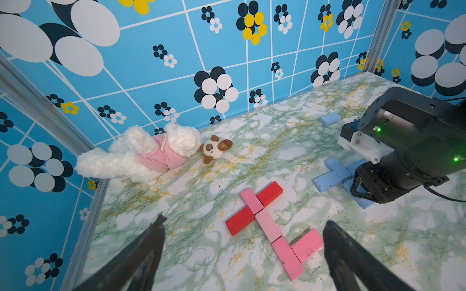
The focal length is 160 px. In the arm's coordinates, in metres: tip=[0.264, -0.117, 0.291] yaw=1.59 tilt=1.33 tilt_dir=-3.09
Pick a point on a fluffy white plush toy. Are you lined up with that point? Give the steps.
Fluffy white plush toy: at (139, 156)
Spot straight below the gripper: below the picture
Error right in the picture ≈ -0.273 m
Error up in the picture ≈ 0.241 m
Picture right, in the arm's axes = (cos(yaw), sin(yaw)) = (cos(1.59), sin(1.59)) = (-0.019, 1.000)
Picture up, in the arm's axes = (-sin(yaw), cos(yaw)) = (-1.000, -0.019)
Move = error right × picture right + error up × picture up = -0.273 × (-0.019, 1.000) + 0.241 × (-1.000, -0.019) = (-0.236, -0.278) m
Target = tip + move = (0.264, -0.117) + (-0.236, -0.278) = (0.028, -0.395) m
Distance to move = √((-0.236)² + (-0.278)²) = 0.365 m
Lined up (within 0.02 m)? 0.365 ≥ 0.02, so no
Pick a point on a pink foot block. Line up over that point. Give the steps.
Pink foot block: at (309, 244)
Spot straight below the gripper: below the picture
Error right in the picture ≈ 0.099 m
Error up in the picture ≈ 0.073 m
Picture right, in the arm's axes = (cos(yaw), sin(yaw)) = (cos(1.59), sin(1.59)) = (-0.019, 1.000)
Picture up, in the arm's axes = (-sin(yaw), cos(yaw)) = (-1.000, -0.019)
Move = error right × picture right + error up × picture up = 0.099 × (-0.019, 1.000) + 0.073 × (-1.000, -0.019) = (-0.075, 0.098) m
Target = tip + move = (0.264, -0.117) + (-0.075, 0.098) = (0.189, -0.019) m
Distance to move = √((-0.075)² + 0.098²) = 0.123 m
Lined up to begin with (within 0.02 m)? 0.123 ≥ 0.02, so no
